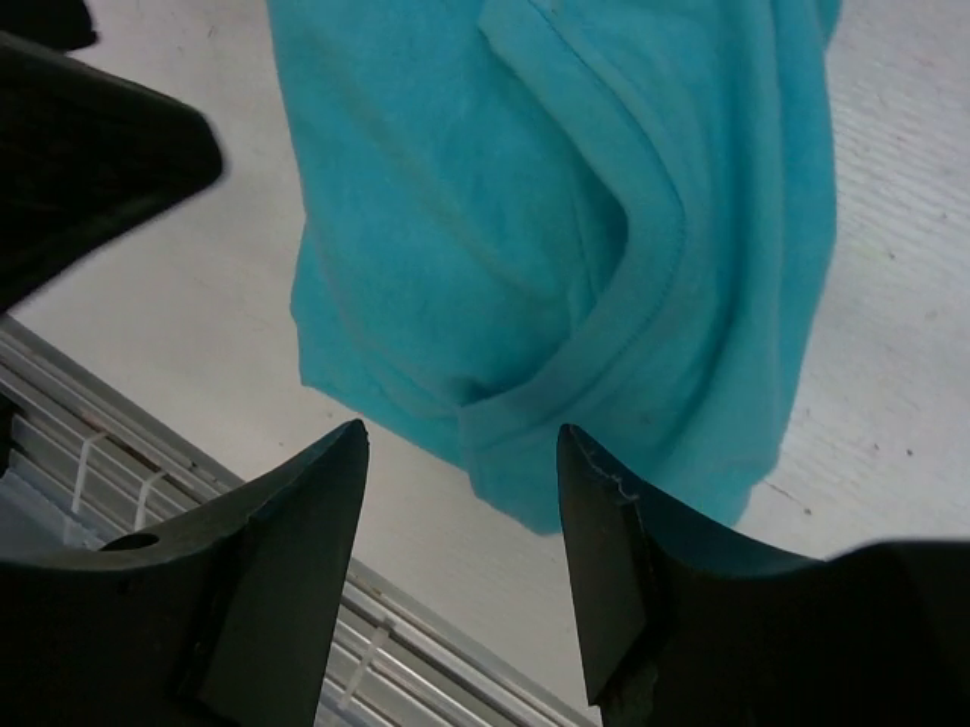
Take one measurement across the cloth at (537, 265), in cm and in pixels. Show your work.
Actual size ≈ 21.0 cm
Opposite edges: (297, 265), (826, 265)
Size in pixels = 826 − 297 = 529 px
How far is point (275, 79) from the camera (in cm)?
25.0
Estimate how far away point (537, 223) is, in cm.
19.9
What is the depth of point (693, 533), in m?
0.08
